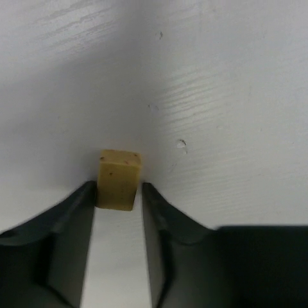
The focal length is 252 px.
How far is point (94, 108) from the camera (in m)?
0.124
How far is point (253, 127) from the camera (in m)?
0.129
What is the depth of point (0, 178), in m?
0.147
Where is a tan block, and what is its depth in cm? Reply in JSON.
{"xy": [118, 176], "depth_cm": 13.0}
